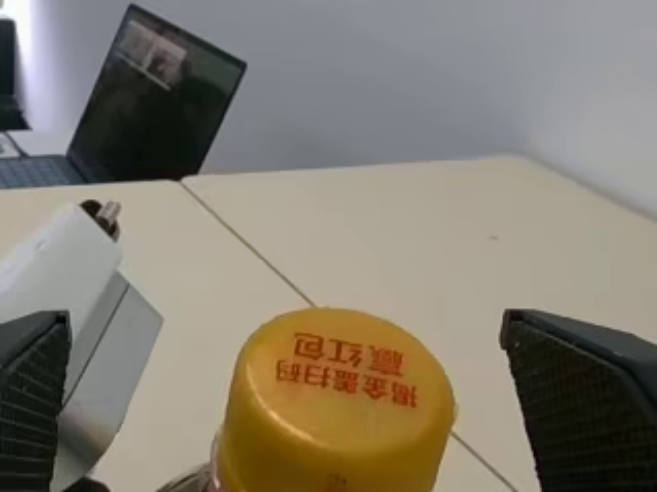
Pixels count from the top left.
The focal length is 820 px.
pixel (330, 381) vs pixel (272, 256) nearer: Pixel (330, 381).
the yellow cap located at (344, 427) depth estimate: 8.7 centimeters.
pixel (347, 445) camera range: 8.6 centimeters.
